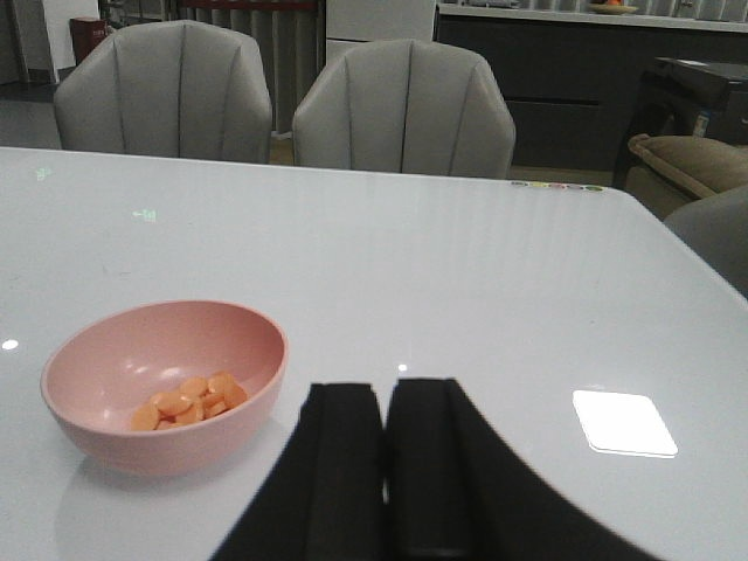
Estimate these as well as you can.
The breadth of the bowl seen at (136, 353) is about 122 mm.
The bowl seen at (136, 353) is at a depth of 368 mm.
